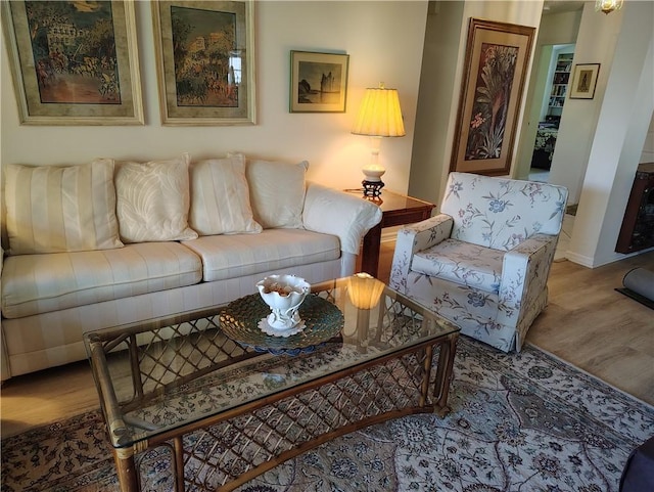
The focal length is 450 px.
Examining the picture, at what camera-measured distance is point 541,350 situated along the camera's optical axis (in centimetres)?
244

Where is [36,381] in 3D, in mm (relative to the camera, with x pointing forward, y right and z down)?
(2033, -1308, 607)

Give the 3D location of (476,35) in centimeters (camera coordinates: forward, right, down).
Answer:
(381, 126, -178)

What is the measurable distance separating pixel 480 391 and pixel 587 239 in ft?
7.58

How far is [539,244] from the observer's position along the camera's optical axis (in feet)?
7.92

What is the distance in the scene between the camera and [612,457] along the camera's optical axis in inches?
68.5

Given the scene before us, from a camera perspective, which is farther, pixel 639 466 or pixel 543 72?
pixel 543 72

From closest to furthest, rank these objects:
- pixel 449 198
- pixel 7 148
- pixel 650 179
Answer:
pixel 7 148 < pixel 449 198 < pixel 650 179

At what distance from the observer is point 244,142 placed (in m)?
3.02

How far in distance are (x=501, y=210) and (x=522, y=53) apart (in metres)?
2.30

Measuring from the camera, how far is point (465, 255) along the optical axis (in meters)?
2.60

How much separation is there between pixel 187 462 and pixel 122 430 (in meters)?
0.53

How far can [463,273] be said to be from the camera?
2.43 meters

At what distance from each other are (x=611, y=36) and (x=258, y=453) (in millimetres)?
5833

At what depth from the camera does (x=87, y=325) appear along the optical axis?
204 centimetres

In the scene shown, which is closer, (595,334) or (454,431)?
(454,431)

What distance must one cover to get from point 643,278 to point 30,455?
3.61 meters

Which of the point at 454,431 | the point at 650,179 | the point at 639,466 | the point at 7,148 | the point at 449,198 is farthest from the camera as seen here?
the point at 650,179

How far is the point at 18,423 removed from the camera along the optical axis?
1767mm

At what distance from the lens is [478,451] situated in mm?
1731

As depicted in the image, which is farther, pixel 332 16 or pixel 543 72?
pixel 543 72

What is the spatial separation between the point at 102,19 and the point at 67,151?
28.3 inches

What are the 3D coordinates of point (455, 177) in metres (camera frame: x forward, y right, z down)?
(2.96, 0.84, -0.45)
